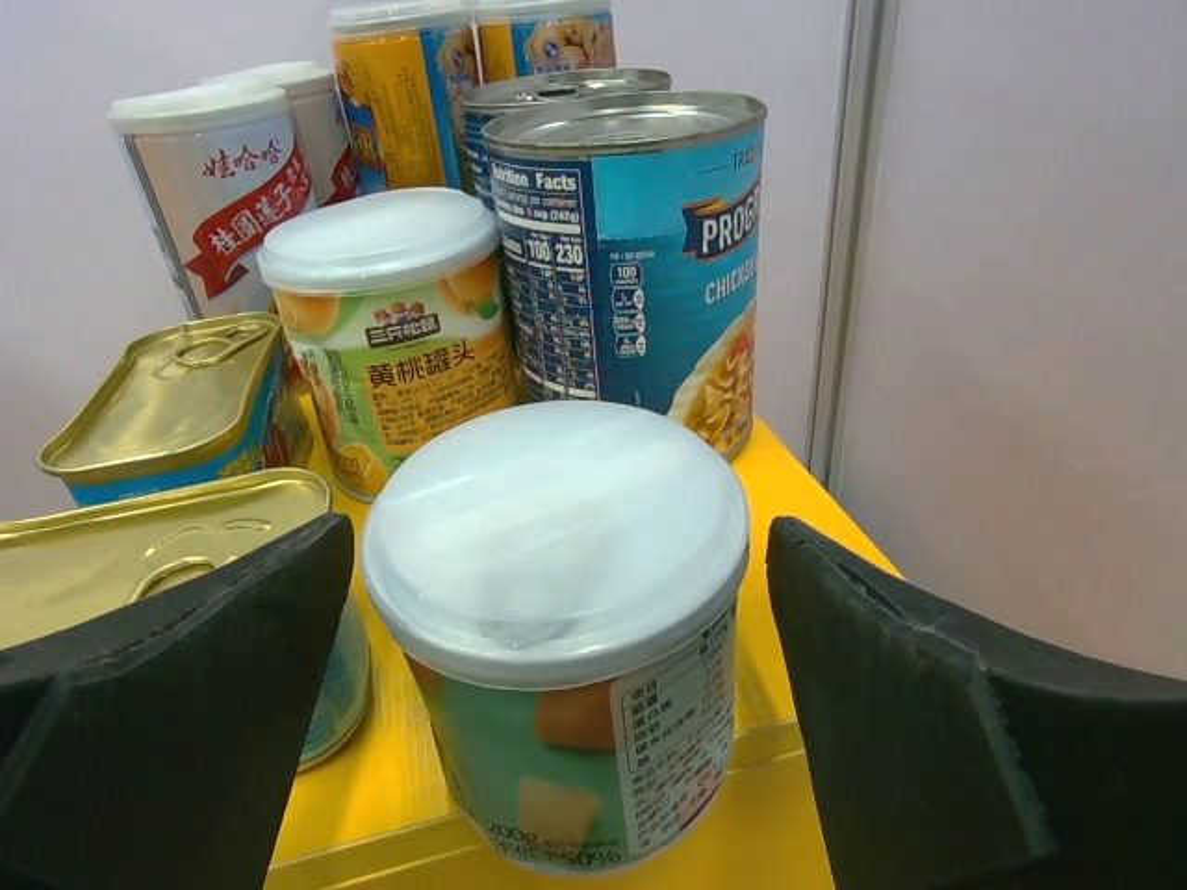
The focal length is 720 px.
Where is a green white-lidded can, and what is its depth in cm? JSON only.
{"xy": [553, 551], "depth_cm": 11.3}
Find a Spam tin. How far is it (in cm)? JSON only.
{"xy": [195, 406], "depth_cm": 21.7}
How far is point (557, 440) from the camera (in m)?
0.138
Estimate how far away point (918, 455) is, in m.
0.599
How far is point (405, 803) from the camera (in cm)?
15.6
